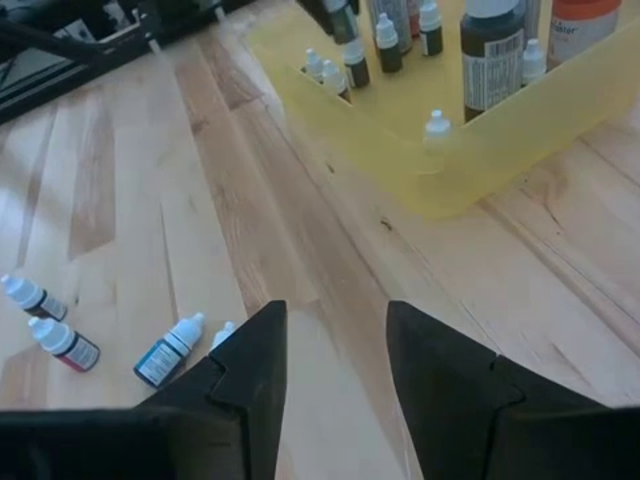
the small whitish food coloring bottle at pixel column 62, row 340 less than 20 inches from the end effector fingertips -> Yep
what correction lines the end effector up with the white cap at pixel column 532, row 54? horizontal and vertical
In inches, please. -> The offset is 5.2 inches right and 2.8 inches up.
